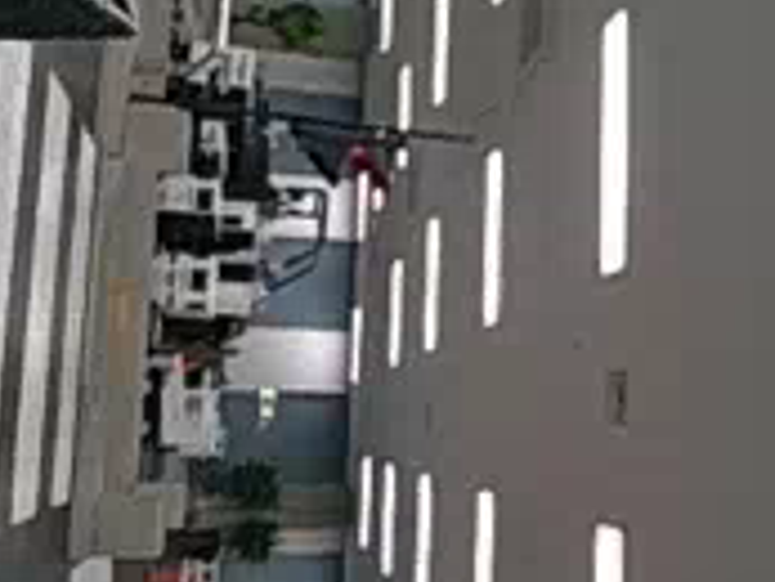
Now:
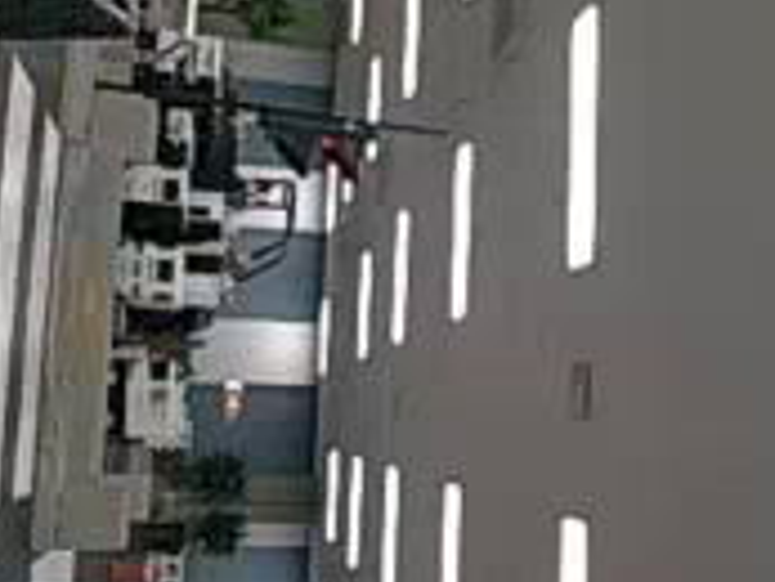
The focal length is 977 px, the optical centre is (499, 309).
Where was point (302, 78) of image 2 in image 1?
[332, 87]
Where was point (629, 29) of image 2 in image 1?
[663, 35]
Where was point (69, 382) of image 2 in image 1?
[105, 391]
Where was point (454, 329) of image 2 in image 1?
[487, 335]
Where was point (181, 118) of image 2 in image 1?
[213, 129]
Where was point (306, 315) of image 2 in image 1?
[338, 323]
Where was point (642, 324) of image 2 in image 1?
[676, 330]
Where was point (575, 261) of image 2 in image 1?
[607, 267]
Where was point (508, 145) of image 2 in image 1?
[538, 151]
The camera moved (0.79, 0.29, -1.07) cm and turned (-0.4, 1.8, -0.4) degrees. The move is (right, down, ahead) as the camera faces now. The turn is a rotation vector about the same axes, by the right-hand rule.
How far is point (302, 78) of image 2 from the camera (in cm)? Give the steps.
In image 1: (332, 87)
Lens distortion: small
Corrected for the turn = (332, 87) rotated by (0.4, -1.8, 0.4) degrees = (302, 77)
Parallax in y = 77 - 78 = -1 px, too small to triangulate
Estimated depth ≈ 1312.2 cm
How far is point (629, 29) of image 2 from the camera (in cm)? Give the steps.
In image 1: (663, 35)
Lens distortion: small
Corrected for the turn = (663, 35) rotated by (0.4, -1.8, 0.4) degrees = (634, 30)
Parallax in x = 634 - 629 = 5 px, too small to triangulate
Estimated depth ≈ 418.8 cm
